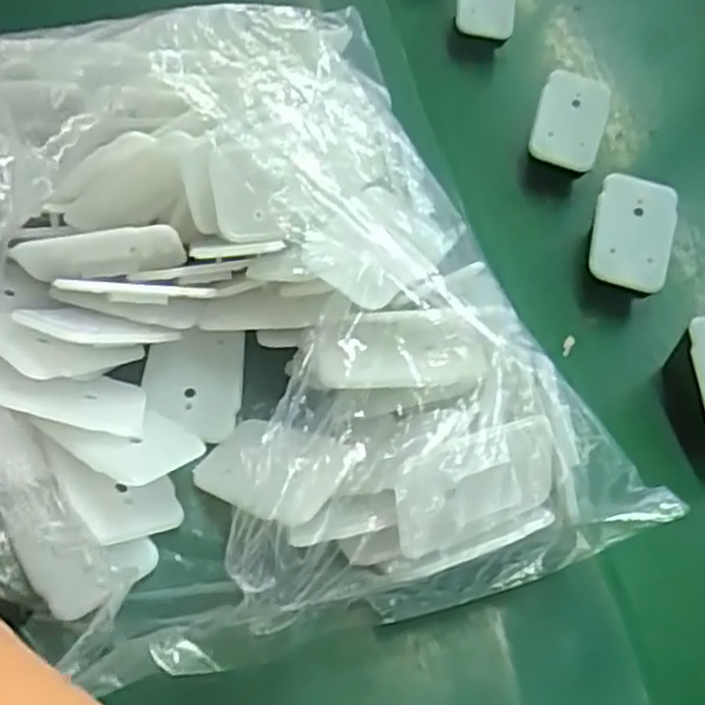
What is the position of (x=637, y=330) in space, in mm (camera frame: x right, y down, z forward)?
(157, -12, 413)

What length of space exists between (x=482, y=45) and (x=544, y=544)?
0.375 meters

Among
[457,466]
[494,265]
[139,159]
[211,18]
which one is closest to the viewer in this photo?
[457,466]

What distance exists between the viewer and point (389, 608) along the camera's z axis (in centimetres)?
27.2

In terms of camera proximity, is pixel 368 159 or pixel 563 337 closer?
pixel 368 159

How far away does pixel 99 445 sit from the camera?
0.978ft

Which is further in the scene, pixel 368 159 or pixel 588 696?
pixel 368 159

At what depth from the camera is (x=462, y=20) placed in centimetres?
50.3

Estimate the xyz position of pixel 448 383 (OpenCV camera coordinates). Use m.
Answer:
(0.038, 0.012, 0.300)

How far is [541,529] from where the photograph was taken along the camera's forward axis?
0.941ft

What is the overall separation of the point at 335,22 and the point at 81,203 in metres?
0.158

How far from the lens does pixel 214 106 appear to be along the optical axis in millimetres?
327

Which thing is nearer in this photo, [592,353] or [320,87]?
[320,87]

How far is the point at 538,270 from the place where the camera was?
1.469 ft

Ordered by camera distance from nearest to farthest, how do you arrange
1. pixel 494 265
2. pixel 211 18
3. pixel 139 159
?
pixel 139 159
pixel 211 18
pixel 494 265

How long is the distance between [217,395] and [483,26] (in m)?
0.326

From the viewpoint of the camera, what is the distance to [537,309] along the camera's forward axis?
42.6 centimetres

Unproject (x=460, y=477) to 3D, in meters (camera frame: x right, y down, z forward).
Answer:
(0.039, 0.046, 0.274)

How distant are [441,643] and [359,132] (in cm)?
21.8

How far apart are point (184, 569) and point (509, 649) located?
0.435 ft

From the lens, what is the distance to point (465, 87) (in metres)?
0.524

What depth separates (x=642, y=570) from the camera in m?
0.319

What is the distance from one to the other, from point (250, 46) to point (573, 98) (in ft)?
0.673
